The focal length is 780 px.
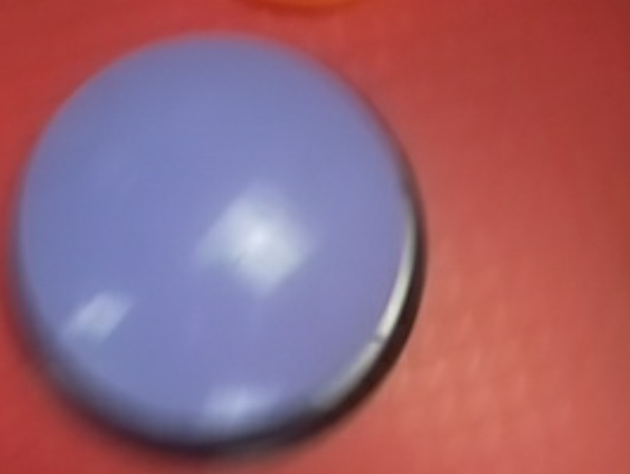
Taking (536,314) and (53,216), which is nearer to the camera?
(53,216)

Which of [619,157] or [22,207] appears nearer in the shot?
[22,207]

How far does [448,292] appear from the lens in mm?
169

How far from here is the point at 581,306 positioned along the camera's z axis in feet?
0.558

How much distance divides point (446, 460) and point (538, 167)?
0.221 ft

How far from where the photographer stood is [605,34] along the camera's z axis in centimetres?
18.7

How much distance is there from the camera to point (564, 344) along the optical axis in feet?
0.550

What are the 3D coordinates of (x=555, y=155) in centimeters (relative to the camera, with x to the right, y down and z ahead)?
(5.3, -1.8, 17.8)

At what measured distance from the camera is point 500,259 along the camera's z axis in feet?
0.562

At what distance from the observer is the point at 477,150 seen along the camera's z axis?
0.177 m

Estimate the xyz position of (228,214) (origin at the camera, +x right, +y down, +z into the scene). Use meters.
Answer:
(-0.015, -0.004, 0.134)

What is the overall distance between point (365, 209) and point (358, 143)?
12mm

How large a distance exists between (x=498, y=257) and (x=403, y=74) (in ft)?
0.149

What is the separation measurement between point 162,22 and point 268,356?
0.087m

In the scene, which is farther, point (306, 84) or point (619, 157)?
point (619, 157)

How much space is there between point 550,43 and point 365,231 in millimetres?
78

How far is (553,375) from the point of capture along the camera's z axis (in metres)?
0.166

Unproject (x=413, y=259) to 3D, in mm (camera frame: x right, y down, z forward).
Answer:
(17, 4, 141)

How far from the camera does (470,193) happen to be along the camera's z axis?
0.573ft

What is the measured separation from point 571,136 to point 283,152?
75 millimetres

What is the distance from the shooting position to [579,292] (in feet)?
0.560
